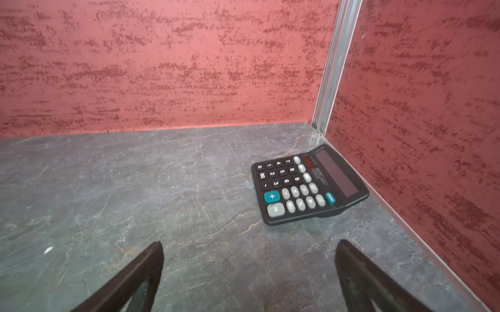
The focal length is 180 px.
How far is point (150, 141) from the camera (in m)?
0.397
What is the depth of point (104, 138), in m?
0.404
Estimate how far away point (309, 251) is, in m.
0.211
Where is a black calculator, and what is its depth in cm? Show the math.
Position in the image: (310, 184)
Edges: (258, 199), (355, 172)
Span in the image = √((355 − 258)² + (199 − 172)²) = 101 px
Real span ≈ 14.6 cm
Depth = focal length × real span ÷ span in the image = 180 × 14.6 ÷ 101 = 26.0 cm
